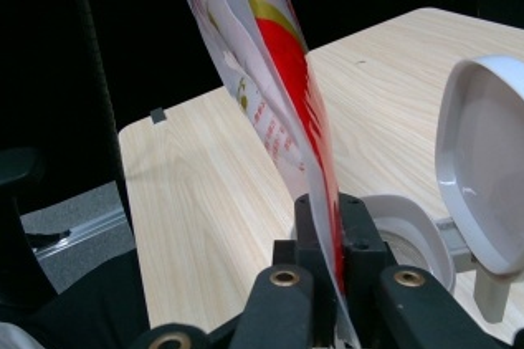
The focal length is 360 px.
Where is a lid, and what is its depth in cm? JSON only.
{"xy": [513, 141], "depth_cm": 13.2}
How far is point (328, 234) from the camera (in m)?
0.08
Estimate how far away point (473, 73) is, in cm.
14.2
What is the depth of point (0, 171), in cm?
40.5
